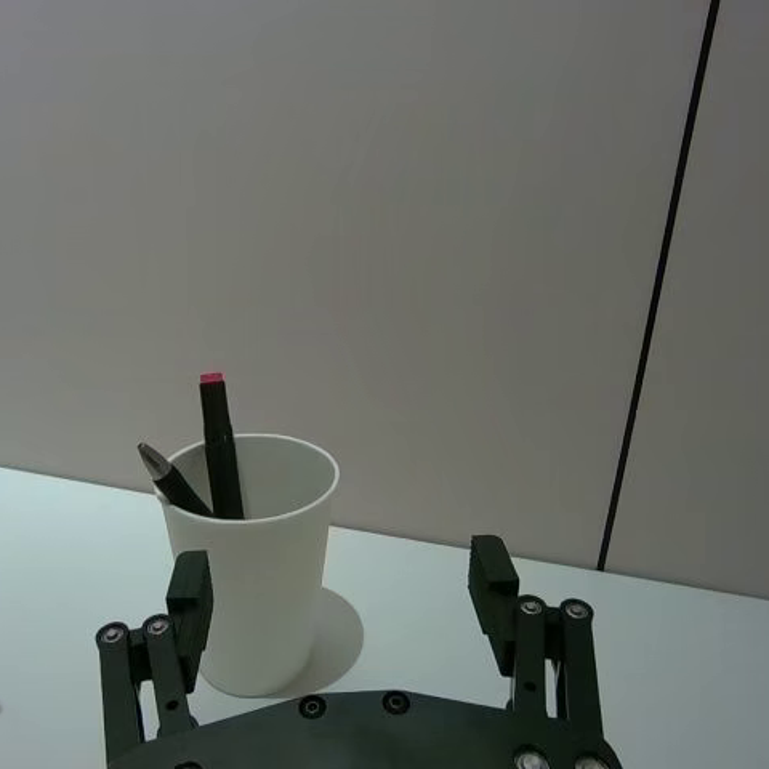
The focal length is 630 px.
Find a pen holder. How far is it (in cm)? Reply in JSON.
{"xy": [266, 556], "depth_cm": 27.8}
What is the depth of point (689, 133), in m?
0.320
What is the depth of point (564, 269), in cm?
36.0
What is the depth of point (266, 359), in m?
0.438
